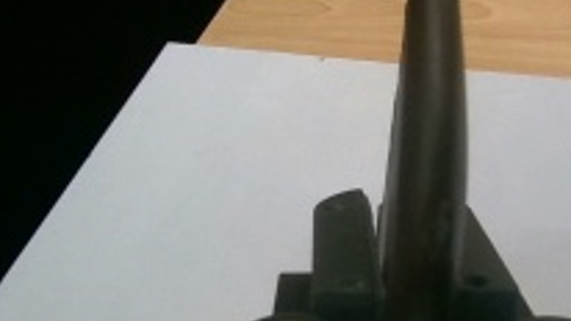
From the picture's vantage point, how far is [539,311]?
22.9cm

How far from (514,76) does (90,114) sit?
951 mm

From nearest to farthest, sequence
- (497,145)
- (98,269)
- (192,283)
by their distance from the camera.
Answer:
(497,145), (192,283), (98,269)

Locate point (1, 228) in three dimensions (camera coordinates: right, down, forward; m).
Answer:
(-0.478, 0.117, 1.048)

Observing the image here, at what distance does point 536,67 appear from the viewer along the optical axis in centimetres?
32.4

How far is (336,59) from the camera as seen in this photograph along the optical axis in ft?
1.315

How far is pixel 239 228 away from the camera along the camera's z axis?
36.4 cm

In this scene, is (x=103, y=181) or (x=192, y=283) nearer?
(x=192, y=283)

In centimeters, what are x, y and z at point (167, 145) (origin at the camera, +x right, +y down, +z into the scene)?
(-8.7, -1.1, 46.3)

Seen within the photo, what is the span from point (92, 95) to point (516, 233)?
0.996 m

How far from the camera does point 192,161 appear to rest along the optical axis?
432 millimetres

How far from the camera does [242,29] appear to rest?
538mm

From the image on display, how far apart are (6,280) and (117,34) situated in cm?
74.2

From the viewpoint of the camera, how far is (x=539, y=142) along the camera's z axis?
0.898ft

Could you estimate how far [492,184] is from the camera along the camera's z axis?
0.276m

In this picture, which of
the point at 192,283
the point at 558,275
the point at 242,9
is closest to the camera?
the point at 558,275

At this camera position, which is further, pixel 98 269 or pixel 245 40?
pixel 245 40

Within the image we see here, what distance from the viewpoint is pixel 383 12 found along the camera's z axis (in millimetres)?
433

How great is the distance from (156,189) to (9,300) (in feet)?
0.500

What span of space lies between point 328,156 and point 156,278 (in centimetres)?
13.5

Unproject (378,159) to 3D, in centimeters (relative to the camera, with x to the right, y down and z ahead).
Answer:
(5.1, 0.0, 32.9)

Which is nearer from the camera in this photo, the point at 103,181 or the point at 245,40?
the point at 103,181

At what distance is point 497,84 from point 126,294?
0.857 feet
